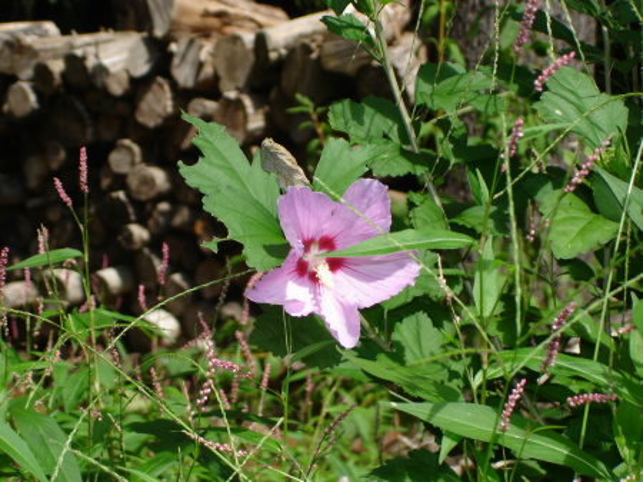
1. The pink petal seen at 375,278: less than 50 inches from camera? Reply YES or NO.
YES
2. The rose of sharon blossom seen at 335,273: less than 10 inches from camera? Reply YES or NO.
NO
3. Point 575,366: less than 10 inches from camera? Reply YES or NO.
NO
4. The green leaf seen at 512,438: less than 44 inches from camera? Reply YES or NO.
YES
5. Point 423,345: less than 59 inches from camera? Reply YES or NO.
YES
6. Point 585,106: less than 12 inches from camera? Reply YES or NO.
NO
